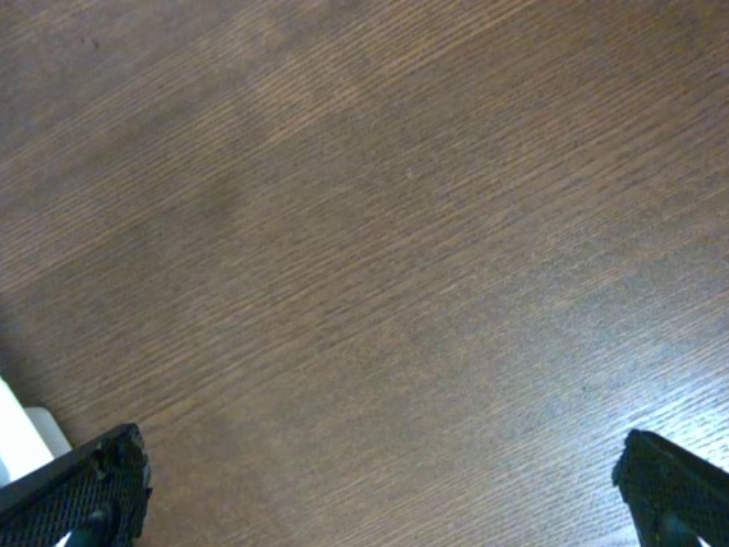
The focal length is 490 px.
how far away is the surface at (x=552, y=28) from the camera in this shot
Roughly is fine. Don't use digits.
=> twenty-four centimetres
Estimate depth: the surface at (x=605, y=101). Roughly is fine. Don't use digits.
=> twenty-four centimetres
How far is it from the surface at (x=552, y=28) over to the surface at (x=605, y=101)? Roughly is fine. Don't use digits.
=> four centimetres
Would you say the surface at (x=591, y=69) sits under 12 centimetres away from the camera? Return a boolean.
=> false
